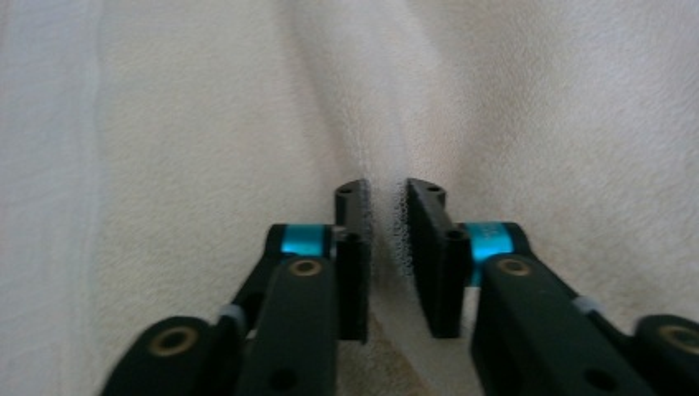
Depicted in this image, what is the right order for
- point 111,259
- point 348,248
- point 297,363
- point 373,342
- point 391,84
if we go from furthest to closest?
point 391,84 > point 111,259 > point 373,342 > point 348,248 > point 297,363

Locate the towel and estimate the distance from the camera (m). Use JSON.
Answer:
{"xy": [205, 124], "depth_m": 0.166}

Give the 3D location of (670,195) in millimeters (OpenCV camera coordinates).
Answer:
(107, -1, 118)

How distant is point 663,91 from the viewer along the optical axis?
0.140m

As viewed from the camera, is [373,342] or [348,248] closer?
[348,248]

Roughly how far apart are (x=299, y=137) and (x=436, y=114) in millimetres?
61

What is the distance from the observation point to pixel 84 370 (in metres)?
0.105

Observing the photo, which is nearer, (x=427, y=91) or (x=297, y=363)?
(x=297, y=363)

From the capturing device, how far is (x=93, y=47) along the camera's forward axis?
18.2cm

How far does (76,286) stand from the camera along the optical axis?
123mm

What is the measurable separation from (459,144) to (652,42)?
0.094 meters

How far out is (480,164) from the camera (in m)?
0.140

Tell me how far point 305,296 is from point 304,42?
0.475 feet

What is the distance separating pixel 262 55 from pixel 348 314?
143 millimetres

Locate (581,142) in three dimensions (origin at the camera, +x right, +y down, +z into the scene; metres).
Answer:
(0.090, -0.022, 0.137)

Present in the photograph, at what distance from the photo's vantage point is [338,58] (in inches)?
6.43

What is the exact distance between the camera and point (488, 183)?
0.133 meters

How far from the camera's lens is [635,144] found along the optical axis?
133mm
